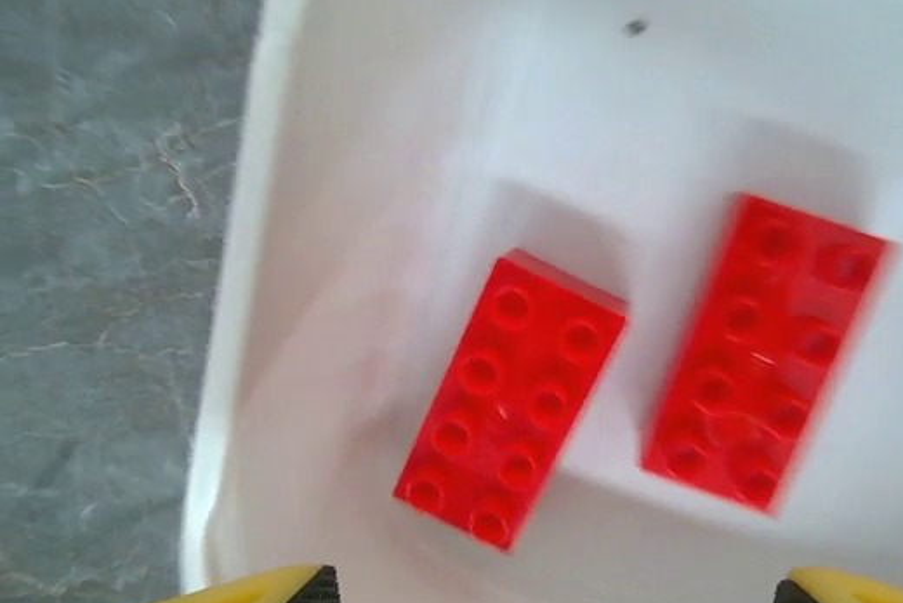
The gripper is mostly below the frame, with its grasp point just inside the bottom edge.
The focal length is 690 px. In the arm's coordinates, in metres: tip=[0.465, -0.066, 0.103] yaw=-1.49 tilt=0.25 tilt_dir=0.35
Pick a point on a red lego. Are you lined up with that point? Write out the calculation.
Red lego: pixel (539, 339)
Spot straight below the gripper: (576, 447)
Offset right in the picture ≈ -0.008 m
Offset up in the picture ≈ 0.026 m
Picture right, in the arm's axes = (cos(yaw), sin(yaw)) = (cos(-1.49), sin(-1.49)) = (0.081, -0.997)
Picture up, in the arm's axes = (-sin(yaw), cos(yaw)) = (0.997, 0.081)
Move = offset right * picture right + offset up * picture up = -0.008 * (0.081, -0.997) + 0.026 * (0.997, 0.081) = (0.025, 0.010) m
Target = tip + move = (0.465, -0.066) + (0.025, 0.010) = (0.490, -0.056) m
Length of the move = sqrt(0.025^2 + 0.010^2) = 0.027 m
Lined up (within 0.02 m)? 0.027 >= 0.02, so no
